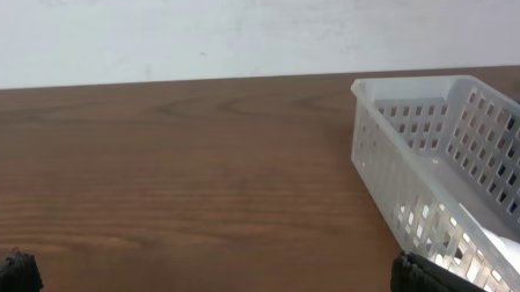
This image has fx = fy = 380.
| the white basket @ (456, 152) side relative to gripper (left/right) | Right. |
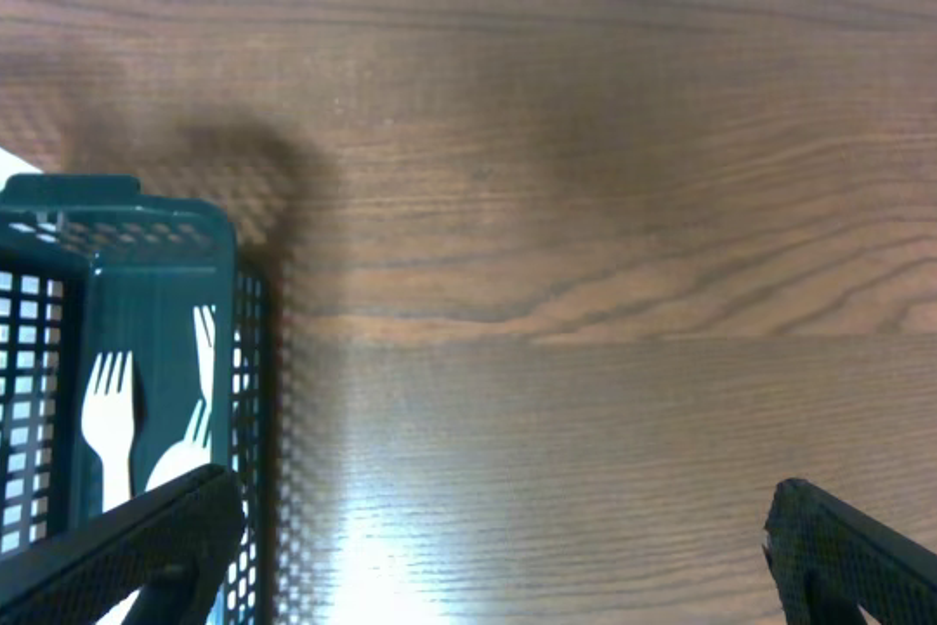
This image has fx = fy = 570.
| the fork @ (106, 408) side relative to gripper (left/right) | Left. |
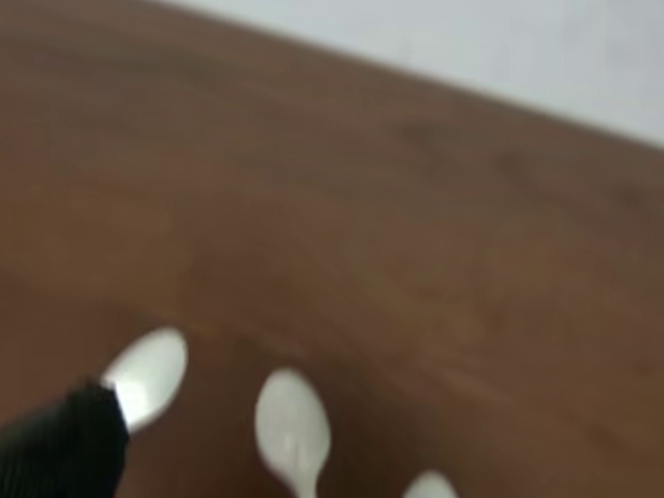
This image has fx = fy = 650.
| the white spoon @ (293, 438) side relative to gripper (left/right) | Left. |
